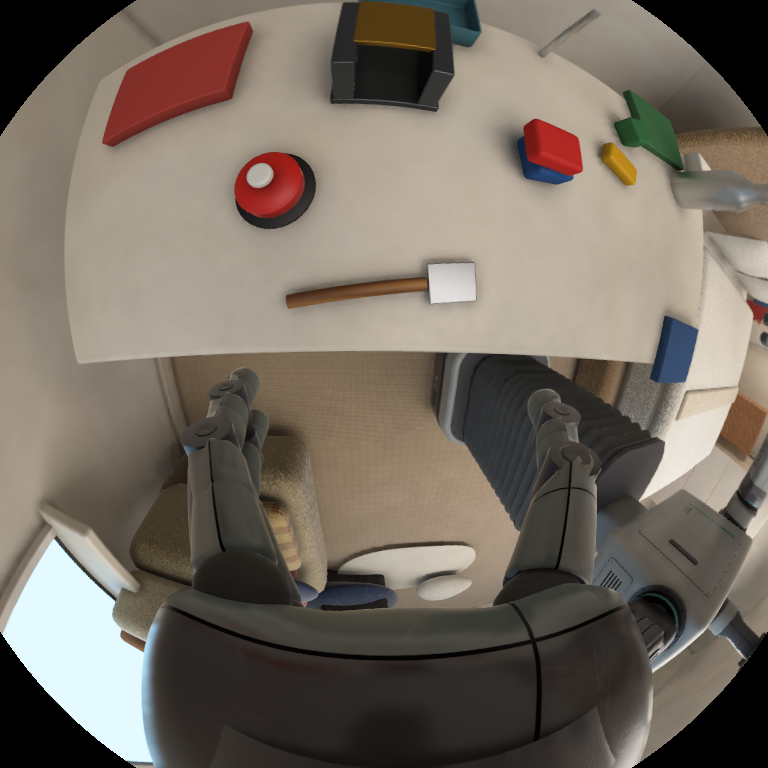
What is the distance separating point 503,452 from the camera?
76.9 centimetres

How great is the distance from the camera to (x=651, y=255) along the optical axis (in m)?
0.33

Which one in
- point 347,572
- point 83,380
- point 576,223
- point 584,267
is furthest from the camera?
point 347,572

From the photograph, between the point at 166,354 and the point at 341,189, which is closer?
the point at 341,189

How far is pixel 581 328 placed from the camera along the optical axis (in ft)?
1.24

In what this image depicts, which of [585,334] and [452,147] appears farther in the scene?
[585,334]

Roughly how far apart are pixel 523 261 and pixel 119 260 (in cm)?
60.5

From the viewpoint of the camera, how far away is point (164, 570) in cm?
49.5

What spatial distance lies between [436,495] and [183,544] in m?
1.38

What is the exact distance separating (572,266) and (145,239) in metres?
0.64

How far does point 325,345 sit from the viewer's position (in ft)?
1.14

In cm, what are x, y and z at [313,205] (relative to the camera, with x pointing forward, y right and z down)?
(27.6, -8.5, -21.5)

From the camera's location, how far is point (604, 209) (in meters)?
0.29

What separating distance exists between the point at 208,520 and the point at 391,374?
1.20m

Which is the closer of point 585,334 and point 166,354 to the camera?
point 166,354

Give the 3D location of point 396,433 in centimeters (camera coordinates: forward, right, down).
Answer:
(136.3, 6.3, 24.8)

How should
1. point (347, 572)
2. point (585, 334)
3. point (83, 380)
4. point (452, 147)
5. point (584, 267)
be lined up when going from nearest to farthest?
point (452, 147)
point (584, 267)
point (585, 334)
point (83, 380)
point (347, 572)

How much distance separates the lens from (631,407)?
980 millimetres

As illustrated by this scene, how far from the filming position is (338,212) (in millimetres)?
283

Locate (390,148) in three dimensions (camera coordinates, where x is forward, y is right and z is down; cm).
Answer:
(25.4, 0.8, -29.2)

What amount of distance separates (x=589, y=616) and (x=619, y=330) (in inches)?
22.72

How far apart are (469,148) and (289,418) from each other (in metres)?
1.25

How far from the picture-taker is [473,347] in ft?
1.22
